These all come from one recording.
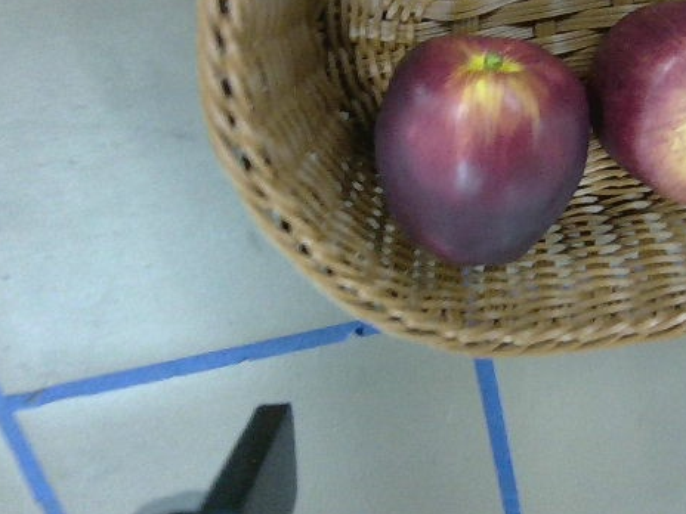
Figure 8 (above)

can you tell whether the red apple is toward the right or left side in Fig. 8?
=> right
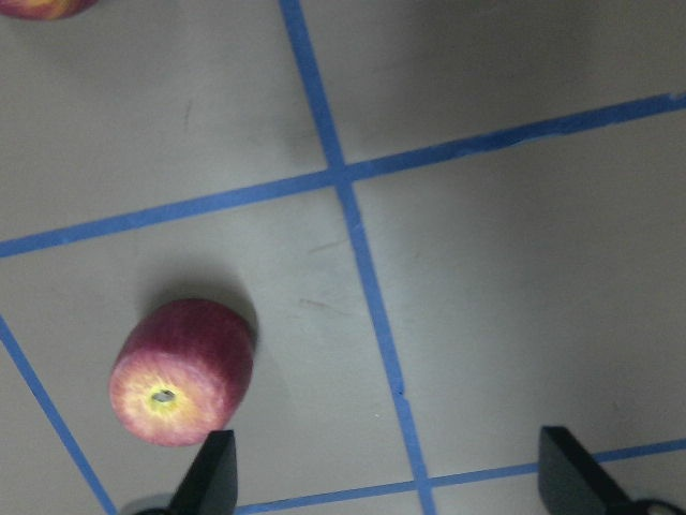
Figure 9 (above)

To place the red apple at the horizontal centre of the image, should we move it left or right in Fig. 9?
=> right
